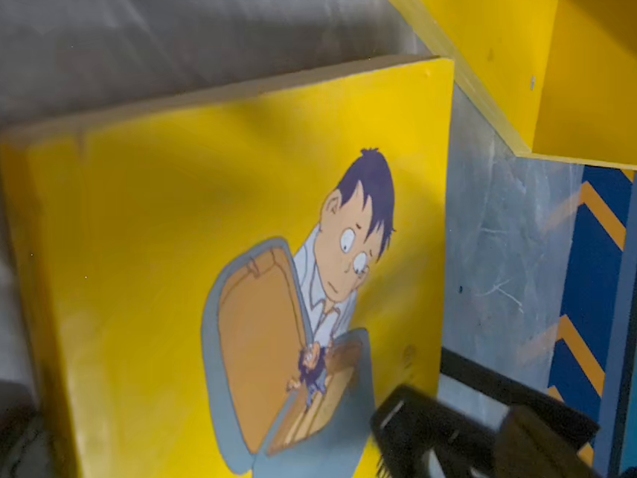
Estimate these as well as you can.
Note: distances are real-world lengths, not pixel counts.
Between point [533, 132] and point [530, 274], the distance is 16.2 cm.
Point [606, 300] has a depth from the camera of 66.9 cm.
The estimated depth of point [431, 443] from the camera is 14.2 cm.
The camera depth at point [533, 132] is 34.1 cm.
